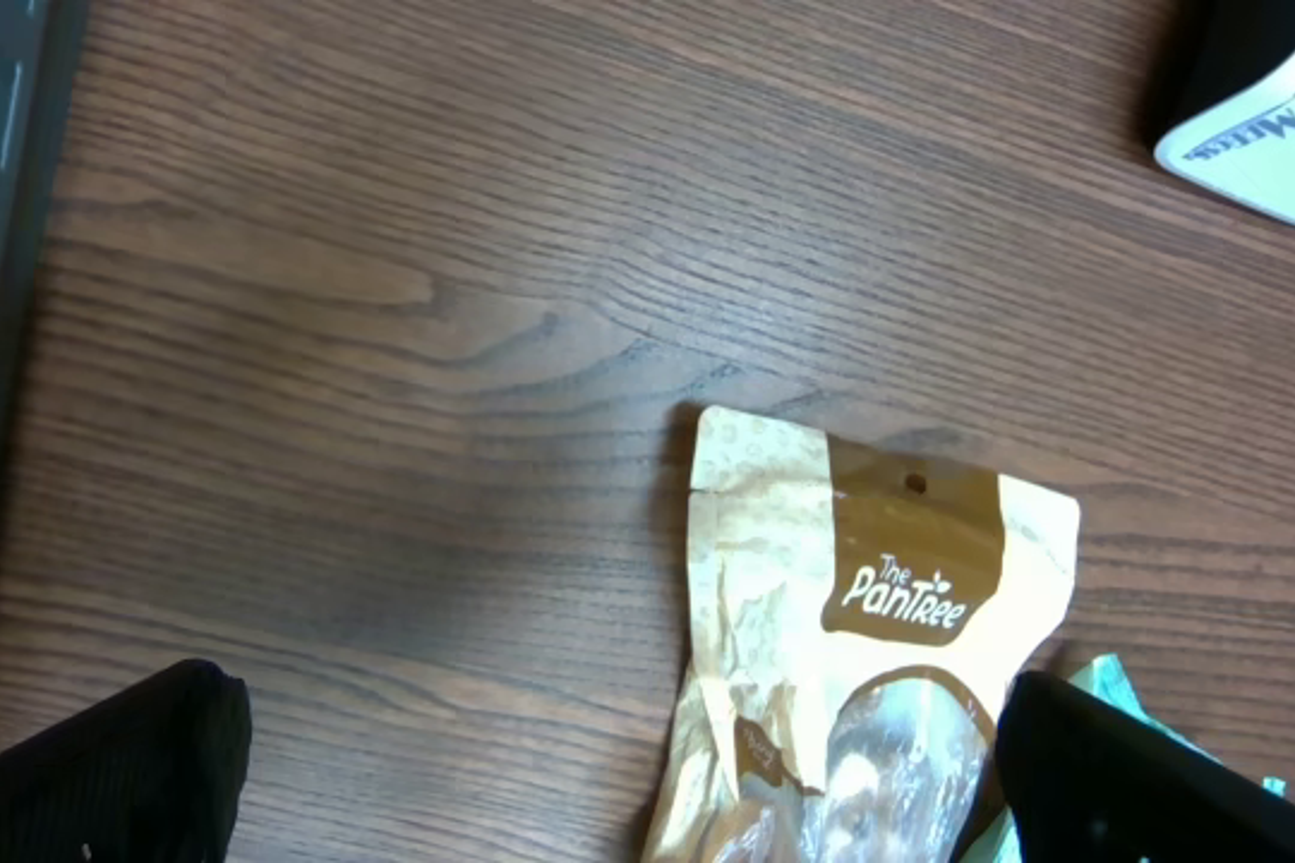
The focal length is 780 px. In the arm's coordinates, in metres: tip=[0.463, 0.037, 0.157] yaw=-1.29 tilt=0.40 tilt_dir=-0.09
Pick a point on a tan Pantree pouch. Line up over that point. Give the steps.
Tan Pantree pouch: at (883, 562)
Going straight down, the gripper lands at: (533, 493)
Error right in the image ≈ 0.103 m
Error up in the image ≈ -0.016 m
Image right, in the arm's axes = (cos(yaw), sin(yaw)) = (cos(-1.29), sin(-1.29)) = (0.277, -0.961)
Image up, in the arm's axes = (-sin(yaw), cos(yaw)) = (0.961, 0.277)
Move = error right · image right + error up · image up = 0.103 · (0.277, -0.961) + (-0.016) · (0.961, 0.277) = (0.013, -0.103) m
Target = tip + move = (0.463, 0.037) + (0.013, -0.103) = (0.476, -0.066) m
Distance to move = √(0.013² + (-0.103)²) = 0.104 m
Lined up before moving (within 0.02 m)? 0.104 ≥ 0.02, so no
